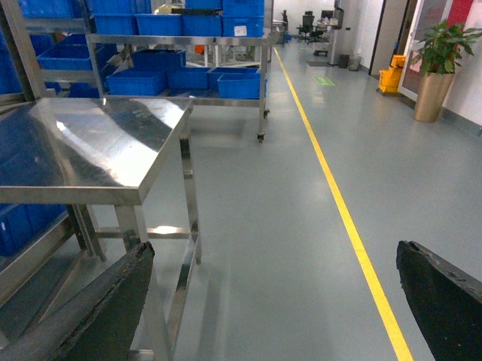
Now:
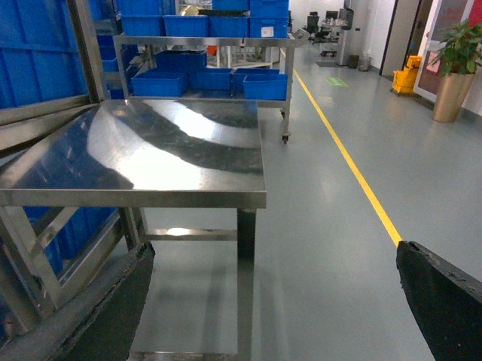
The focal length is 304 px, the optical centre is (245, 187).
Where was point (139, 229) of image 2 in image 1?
[88, 226]
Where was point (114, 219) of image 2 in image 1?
[62, 217]
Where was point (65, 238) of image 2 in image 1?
[1, 235]
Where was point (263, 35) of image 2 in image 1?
[236, 34]
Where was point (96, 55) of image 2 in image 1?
[29, 53]
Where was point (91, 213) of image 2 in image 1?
[35, 210]
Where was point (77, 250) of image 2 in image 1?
[17, 248]
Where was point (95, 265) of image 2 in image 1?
[35, 262]
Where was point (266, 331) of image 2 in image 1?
[207, 328]
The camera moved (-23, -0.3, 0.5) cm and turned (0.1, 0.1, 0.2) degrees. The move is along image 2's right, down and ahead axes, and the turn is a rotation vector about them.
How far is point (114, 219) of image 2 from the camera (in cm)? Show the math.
Match in image 1: (62, 217)
Lens distortion: small
Corrected for the turn = (62, 217) rotated by (-0.1, -0.1, -0.2) degrees = (61, 218)
Disparity in x = 61 - 114 = -53 px
Pixels from centre = 61 - 245 = -184 px
Depth = (focal length * move right - pixels from centre * move ahead) / disparity = (304 * (-23) - (-184) * 0.5) / (-53) = (-6992 - (-92)) / (-53) = -6900 / (-53) = 130.2 cm
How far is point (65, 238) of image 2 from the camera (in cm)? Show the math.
Match in image 1: (1, 235)
Lens distortion: small
Corrected for the turn = (1, 235) rotated by (-0.1, -0.1, -0.2) degrees = (0, 236)
Disparity in x = 0 - 65 = -65 px
Pixels from centre = 0 - 245 = -245 px
Depth = (focal length * move right - pixels from centre * move ahead) / disparity = (304 * (-23) - (-245) * 0.5) / (-65) = (-6992 - (-122.5)) / (-65) = -6869.5 / (-65) = 105.7 cm
